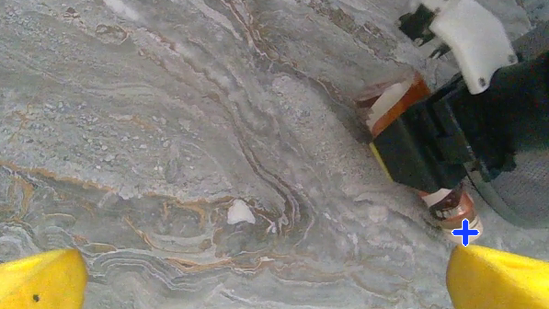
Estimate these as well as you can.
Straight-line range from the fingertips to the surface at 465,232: 28.9 centimetres.
